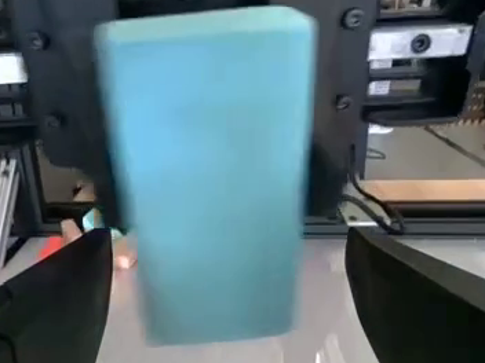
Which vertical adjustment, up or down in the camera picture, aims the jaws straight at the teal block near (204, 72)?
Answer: Up
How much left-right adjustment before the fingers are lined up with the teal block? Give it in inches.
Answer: Left: 0.3 inches
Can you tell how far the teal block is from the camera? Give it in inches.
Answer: About 2.5 inches
